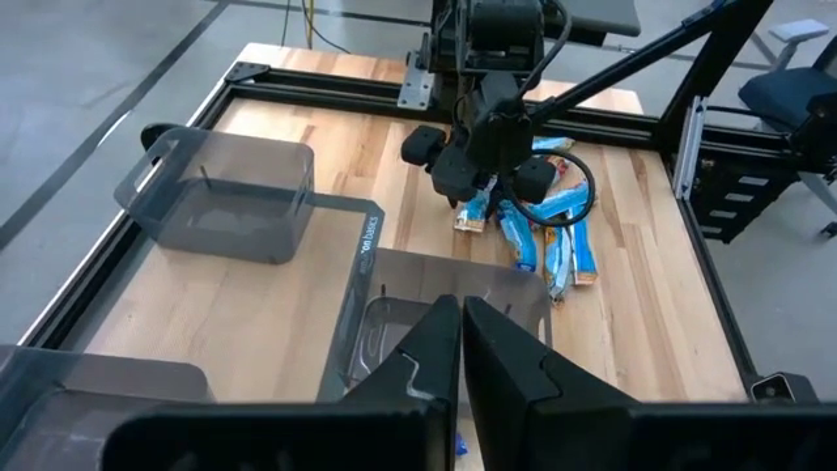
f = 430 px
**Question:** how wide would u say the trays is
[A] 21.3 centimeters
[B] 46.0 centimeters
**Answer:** A

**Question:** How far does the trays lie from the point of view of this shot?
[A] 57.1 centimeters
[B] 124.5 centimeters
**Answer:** A

